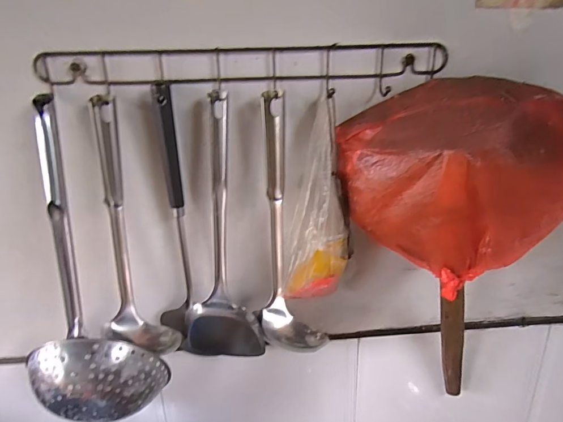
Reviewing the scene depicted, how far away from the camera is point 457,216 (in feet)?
1.249

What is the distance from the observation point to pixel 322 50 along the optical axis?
41.9 centimetres

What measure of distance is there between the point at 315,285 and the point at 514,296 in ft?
1.059

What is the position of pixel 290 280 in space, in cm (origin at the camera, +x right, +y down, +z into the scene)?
(1.0, 8.3, 44.0)

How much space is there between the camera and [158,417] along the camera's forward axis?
0.557 m

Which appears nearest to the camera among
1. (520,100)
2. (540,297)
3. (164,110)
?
(520,100)

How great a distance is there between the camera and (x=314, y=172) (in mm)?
426

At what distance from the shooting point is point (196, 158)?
454mm

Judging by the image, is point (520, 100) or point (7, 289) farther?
point (7, 289)

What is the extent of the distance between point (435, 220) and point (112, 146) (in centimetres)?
36.1

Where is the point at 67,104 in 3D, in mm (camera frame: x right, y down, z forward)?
(-243, -121, 418)

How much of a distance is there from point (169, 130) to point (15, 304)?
1.097 feet

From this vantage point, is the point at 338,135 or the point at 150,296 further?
the point at 150,296

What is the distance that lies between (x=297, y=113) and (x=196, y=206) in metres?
0.172

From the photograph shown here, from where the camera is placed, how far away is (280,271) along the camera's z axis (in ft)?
1.477

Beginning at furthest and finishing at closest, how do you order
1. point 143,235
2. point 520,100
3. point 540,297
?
point 540,297
point 143,235
point 520,100

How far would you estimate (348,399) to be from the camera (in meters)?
0.575

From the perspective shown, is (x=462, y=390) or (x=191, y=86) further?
(x=462, y=390)

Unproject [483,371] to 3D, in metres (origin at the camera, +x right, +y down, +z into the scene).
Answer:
(0.304, 0.241, 0.553)

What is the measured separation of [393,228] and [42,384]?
1.482 ft

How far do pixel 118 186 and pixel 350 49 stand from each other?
30.7 cm

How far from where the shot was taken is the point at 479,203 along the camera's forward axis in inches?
14.52

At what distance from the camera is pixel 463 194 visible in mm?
367
